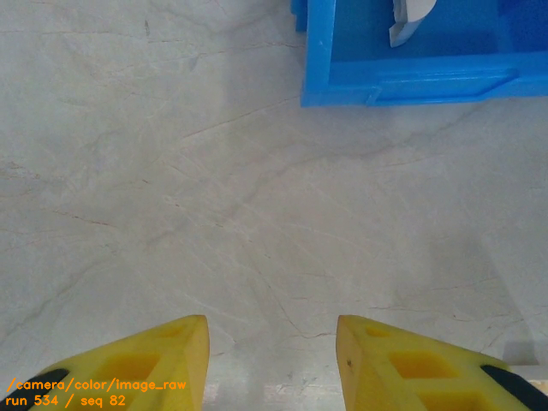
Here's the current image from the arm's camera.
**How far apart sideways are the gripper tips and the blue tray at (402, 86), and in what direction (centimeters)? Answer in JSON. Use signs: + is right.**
{"right_cm": 7.3}

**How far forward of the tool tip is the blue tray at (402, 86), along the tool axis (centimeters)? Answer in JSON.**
{"answer_cm": 12.7}

